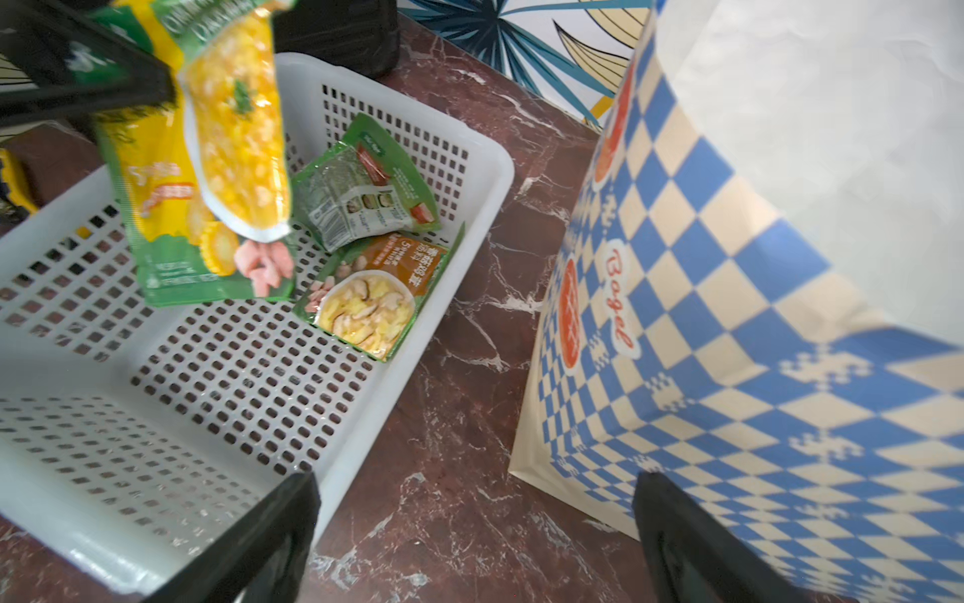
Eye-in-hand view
**Question:** By how much should the gripper move forward to bring its tips level with the orange-brown mushroom soup packet at (375,297) in centimeters? Leave out the unit.
**Answer:** 21.8

**Question:** In the photo, does the orange-brown mushroom soup packet at (375,297) appear to the left of the hand?
**Answer:** Yes.

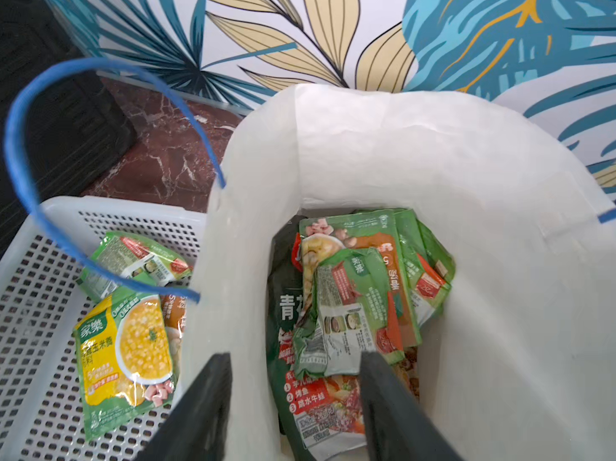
**Question:** By how much should the gripper move forward to bring its tips level with the dark-green pouch at (282,306) in centimeters? Leave out the unit.
**Answer:** 18.9

**Question:** In the photo, does the dark-green pouch at (282,306) appear to the left of the hand?
**Answer:** Yes.

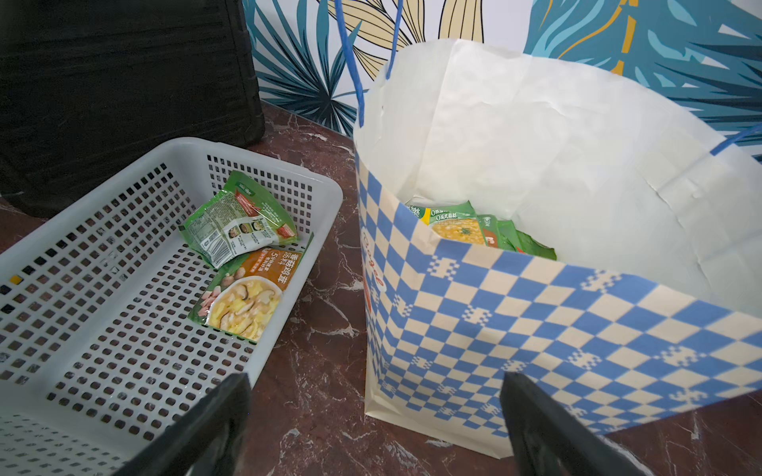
**Question:** By how much should the gripper move forward to bring its tips level with the white basket at (103,288) in centimeters? Leave out the unit.
**Answer:** 18.9

**Question:** In the photo, does the white basket at (103,288) appear to the left of the hand?
**Answer:** Yes.

